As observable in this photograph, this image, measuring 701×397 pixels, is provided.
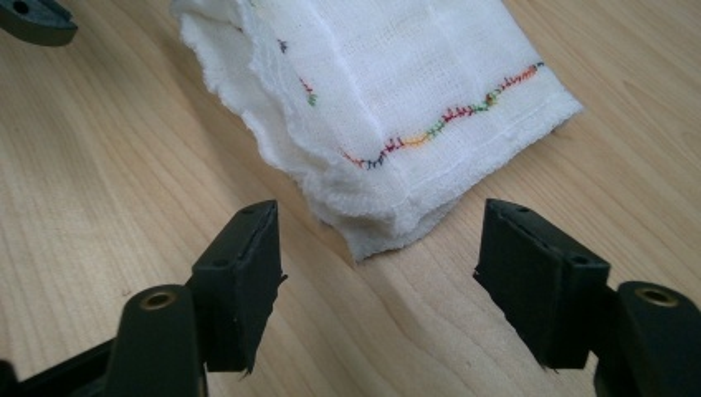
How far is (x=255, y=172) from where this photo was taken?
14.6 cm

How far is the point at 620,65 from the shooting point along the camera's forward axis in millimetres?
205

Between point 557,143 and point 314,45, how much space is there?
124 mm

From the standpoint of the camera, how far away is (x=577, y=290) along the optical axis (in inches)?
2.64

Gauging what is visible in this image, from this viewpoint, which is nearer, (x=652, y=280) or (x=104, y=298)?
(x=104, y=298)

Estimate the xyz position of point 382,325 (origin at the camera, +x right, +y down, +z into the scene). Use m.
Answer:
(0.012, 0.045, 0.128)

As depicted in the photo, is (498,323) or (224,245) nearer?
(224,245)

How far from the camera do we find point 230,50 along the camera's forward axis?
14.3 centimetres

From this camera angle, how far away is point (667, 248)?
0.519 feet

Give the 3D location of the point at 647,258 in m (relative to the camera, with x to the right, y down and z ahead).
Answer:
(0.129, 0.026, 0.155)

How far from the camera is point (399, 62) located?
0.148 metres

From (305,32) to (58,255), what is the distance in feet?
0.406

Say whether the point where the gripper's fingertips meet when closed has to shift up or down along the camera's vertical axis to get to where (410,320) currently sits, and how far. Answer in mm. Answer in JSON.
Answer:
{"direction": "down", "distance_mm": 38}

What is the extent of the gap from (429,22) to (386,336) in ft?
0.420

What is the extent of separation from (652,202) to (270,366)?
0.183 metres

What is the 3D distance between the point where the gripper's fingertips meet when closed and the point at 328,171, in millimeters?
22

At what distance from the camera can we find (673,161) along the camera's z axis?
0.591 ft

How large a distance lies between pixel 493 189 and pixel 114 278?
151 millimetres

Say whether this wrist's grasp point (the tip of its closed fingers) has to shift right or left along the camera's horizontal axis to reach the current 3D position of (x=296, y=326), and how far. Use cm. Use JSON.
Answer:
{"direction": "left", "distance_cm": 2.7}

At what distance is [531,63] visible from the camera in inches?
6.02

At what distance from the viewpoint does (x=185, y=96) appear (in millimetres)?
156

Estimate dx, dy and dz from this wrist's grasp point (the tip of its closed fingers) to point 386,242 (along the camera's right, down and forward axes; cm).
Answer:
(0.5, 1.0, 2.5)

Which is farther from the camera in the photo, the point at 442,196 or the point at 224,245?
the point at 442,196

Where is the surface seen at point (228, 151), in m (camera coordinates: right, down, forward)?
(-0.050, -0.019, 0.148)

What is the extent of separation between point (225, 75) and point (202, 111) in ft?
0.079

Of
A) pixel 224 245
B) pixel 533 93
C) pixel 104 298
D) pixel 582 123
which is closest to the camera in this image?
pixel 224 245

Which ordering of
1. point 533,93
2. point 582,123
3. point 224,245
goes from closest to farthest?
point 224,245 → point 533,93 → point 582,123
